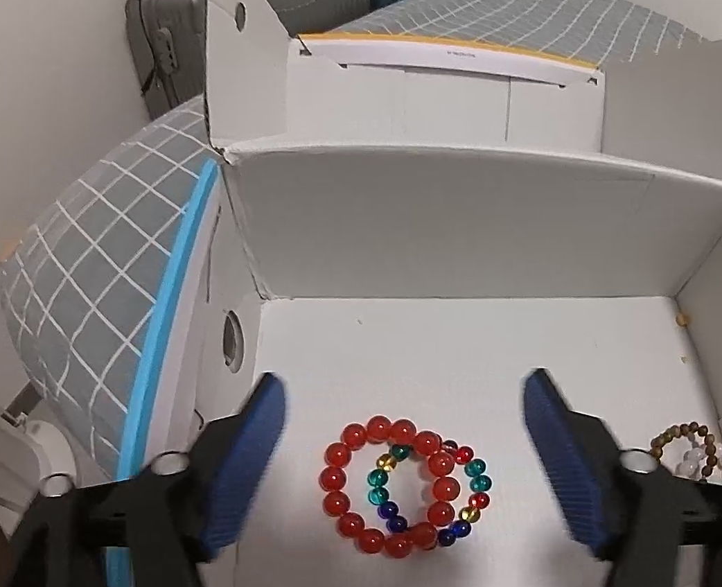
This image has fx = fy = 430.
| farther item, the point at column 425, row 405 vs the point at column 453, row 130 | The point at column 453, row 130. |
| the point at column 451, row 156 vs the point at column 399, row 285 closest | The point at column 451, row 156. |
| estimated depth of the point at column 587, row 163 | 0.19 metres. |
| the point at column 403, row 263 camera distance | 0.26 metres. |
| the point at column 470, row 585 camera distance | 0.18 metres. |
